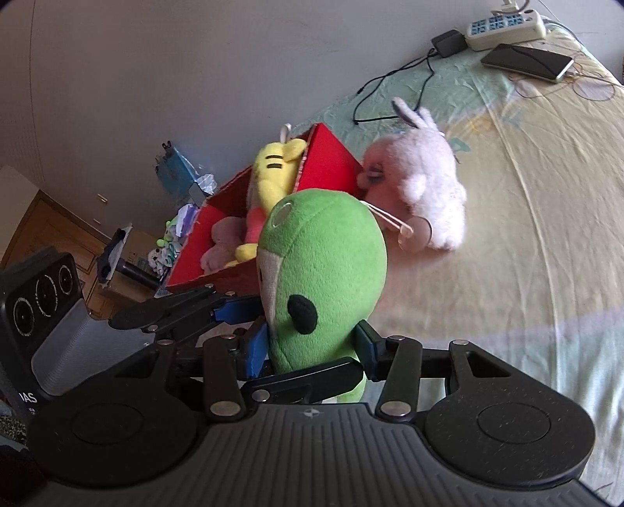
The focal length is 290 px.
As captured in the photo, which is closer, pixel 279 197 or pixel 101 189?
pixel 279 197

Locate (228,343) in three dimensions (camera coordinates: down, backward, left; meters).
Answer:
(0.032, -0.096, 0.030)

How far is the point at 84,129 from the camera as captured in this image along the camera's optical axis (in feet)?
3.184

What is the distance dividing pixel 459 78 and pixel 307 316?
0.487 m

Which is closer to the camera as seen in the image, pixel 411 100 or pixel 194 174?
pixel 411 100

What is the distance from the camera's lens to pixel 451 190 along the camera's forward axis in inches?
9.20

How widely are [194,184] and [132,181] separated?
0.648m

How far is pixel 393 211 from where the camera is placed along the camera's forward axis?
29.5cm

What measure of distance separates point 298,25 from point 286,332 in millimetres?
684

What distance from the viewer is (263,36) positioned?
1.837ft

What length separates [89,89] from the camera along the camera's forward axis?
0.756 m

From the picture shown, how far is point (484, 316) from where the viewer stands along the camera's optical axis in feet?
0.679

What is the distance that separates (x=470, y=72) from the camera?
37.2 cm

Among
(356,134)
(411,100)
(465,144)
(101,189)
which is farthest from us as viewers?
(101,189)

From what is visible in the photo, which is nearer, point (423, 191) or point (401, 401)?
point (401, 401)

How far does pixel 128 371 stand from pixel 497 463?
93mm

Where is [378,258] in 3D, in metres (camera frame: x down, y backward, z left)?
(0.003, -0.136, -0.031)

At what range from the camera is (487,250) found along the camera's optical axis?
0.233 metres

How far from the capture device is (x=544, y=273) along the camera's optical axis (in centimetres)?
18.2

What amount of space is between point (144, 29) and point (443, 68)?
0.797m

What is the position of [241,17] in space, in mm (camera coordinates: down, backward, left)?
(-566, -515, 172)

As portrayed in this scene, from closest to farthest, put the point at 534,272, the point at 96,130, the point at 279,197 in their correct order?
the point at 534,272
the point at 279,197
the point at 96,130

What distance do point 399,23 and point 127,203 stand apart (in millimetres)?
1701
